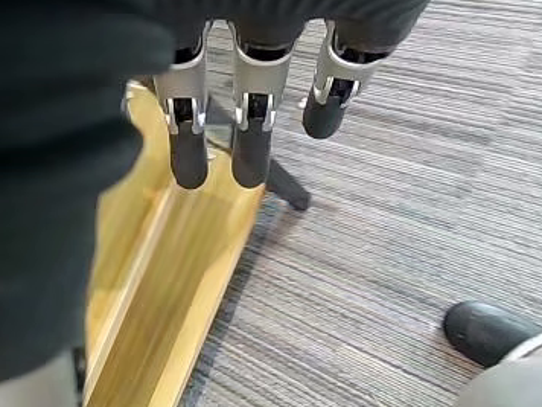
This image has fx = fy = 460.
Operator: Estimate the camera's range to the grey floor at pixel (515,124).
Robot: Close to 0.56 metres.
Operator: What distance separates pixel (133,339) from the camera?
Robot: Somewhere near 0.55 metres.
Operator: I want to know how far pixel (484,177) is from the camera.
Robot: That's 0.56 metres.
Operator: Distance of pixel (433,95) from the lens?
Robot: About 0.60 metres.
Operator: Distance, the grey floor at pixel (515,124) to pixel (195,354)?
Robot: Best guess: 0.46 metres.
